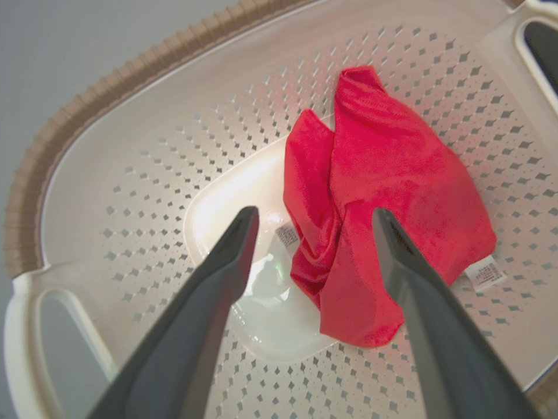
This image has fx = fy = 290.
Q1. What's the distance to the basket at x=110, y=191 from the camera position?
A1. Roughly 15.6 centimetres from the viewpoint.

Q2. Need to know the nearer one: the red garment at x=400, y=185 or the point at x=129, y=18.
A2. That's the red garment at x=400, y=185.

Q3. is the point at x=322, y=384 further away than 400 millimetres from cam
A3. no

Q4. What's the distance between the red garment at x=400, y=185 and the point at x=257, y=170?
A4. My estimate is 12.7 centimetres.

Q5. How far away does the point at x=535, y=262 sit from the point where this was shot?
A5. Looks like 19.0 centimetres.

